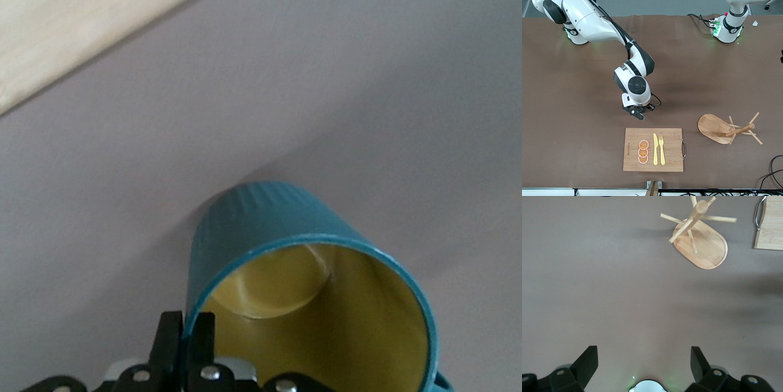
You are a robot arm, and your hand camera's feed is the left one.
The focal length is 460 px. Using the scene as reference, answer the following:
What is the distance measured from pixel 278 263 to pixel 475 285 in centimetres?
12.3

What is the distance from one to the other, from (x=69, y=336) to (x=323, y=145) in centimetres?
17.6

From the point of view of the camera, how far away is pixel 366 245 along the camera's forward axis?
0.15 meters

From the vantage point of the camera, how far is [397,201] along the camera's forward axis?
0.852 feet

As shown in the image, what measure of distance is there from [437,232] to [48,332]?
225mm

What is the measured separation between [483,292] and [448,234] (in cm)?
4.5

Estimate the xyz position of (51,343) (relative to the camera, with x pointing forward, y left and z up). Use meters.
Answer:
(0.251, 0.118, -0.083)

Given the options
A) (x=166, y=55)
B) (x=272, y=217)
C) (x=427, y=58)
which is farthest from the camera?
(x=427, y=58)

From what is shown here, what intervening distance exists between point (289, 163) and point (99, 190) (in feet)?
0.33

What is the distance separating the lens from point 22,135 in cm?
22.0

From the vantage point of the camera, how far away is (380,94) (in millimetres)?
243

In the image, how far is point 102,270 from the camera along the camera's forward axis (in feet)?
0.80

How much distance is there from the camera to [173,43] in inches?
8.65

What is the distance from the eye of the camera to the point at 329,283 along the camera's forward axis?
243mm

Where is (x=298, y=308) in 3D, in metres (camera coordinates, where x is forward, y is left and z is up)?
(0.247, -0.019, -0.059)

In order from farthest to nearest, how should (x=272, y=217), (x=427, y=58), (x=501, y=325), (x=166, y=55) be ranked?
(x=501, y=325) > (x=427, y=58) > (x=166, y=55) > (x=272, y=217)

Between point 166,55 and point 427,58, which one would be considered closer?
point 166,55

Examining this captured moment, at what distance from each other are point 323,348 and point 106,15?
0.18 m

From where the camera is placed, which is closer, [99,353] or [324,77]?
[324,77]

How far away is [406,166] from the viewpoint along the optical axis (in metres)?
0.26

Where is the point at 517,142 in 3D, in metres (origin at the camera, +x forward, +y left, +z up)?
(0.261, -0.139, 0.030)

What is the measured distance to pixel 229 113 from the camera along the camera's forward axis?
9.17 inches
